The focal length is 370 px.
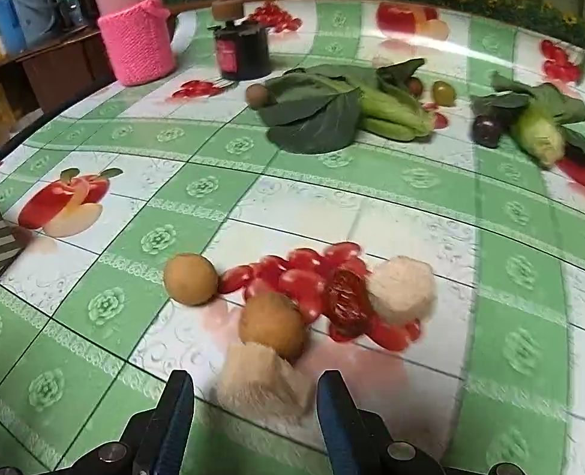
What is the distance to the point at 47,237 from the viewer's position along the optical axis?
208 mm

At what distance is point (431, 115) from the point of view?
0.835 ft

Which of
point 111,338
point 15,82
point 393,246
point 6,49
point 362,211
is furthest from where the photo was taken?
point 15,82

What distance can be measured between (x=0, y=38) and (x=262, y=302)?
1959mm

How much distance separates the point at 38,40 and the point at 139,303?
1600mm

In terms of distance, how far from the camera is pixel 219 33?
0.346 m

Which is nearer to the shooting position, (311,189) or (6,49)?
(311,189)

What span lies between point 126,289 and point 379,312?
0.401 feet

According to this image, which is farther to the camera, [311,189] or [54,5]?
[54,5]

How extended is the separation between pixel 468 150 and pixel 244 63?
0.237 metres

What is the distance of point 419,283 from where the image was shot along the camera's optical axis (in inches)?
5.69

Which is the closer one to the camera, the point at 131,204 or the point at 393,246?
the point at 393,246

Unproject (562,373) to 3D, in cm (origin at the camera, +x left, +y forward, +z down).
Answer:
(-12.8, 12.9, 5.6)

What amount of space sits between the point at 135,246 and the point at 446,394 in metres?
0.174

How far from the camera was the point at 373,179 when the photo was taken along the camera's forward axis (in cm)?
22.9

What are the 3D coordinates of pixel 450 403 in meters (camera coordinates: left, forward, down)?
(-0.064, 0.126, 0.062)

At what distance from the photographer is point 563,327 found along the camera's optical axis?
14.7 cm

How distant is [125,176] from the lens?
0.815 ft

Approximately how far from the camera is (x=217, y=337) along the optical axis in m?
0.151

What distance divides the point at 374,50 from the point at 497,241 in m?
0.324

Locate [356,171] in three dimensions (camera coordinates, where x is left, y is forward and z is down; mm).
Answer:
(-42, 234, -43)

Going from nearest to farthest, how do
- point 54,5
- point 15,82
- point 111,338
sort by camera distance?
point 111,338 → point 54,5 → point 15,82

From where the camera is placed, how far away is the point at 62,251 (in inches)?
7.73
